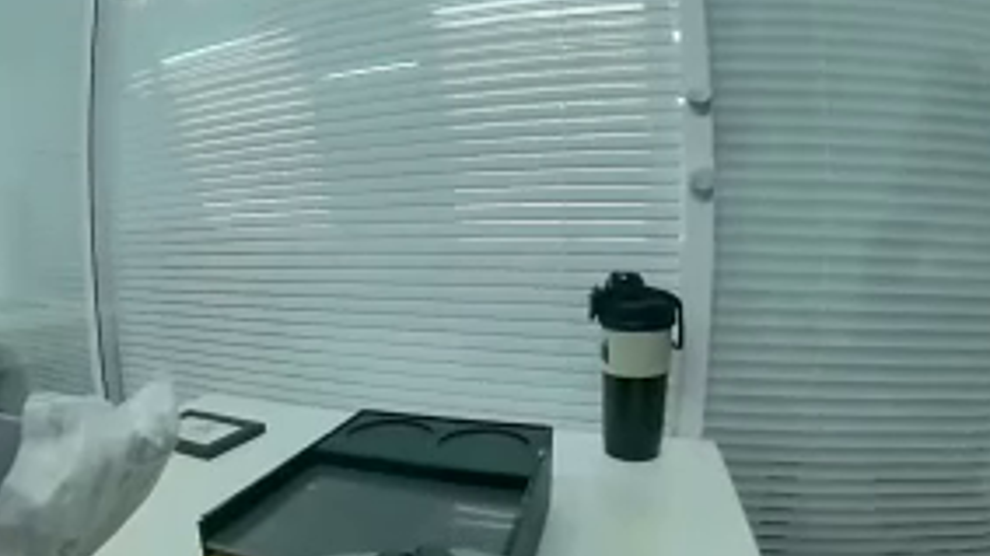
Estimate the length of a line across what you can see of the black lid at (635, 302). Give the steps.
Real size ≈ 9.9 cm
Opposite edges: (589, 302), (680, 302)
Size in pixels = 680 − 589 = 91 px
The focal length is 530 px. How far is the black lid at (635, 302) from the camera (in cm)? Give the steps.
Distance = focal length × real size ÷ size in pixels = 530 × 9.9 ÷ 91 = 57.7 cm
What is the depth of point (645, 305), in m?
0.54
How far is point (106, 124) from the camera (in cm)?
91.6
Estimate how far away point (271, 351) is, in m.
0.82
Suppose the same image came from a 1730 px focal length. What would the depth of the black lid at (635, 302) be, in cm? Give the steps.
Distance = focal length × real size ÷ size in pixels = 1730 × 9.9 ÷ 91 = 188.2 cm
